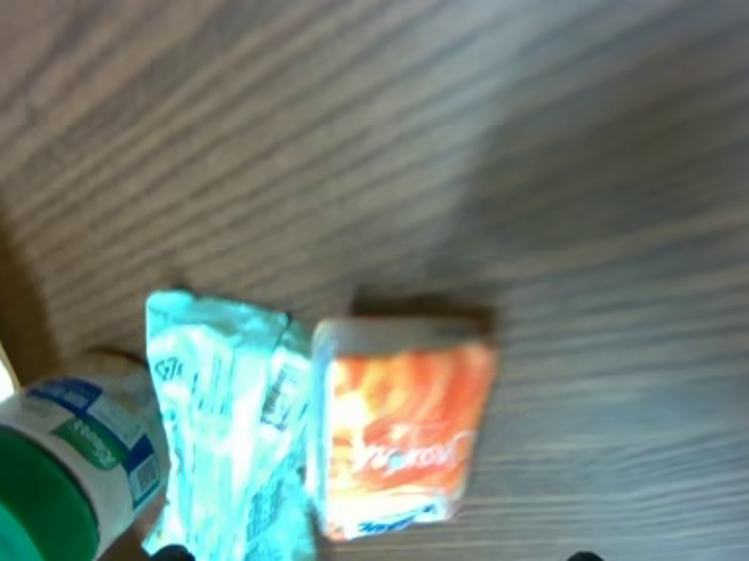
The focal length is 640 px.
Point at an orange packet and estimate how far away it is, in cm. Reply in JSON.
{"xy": [403, 368], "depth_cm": 18.5}
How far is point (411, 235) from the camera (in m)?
0.20
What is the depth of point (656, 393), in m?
0.20
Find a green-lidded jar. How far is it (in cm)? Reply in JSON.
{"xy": [20, 495], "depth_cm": 19.8}
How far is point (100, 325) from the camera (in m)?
0.26
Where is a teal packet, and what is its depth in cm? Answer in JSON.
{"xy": [225, 345], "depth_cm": 22.5}
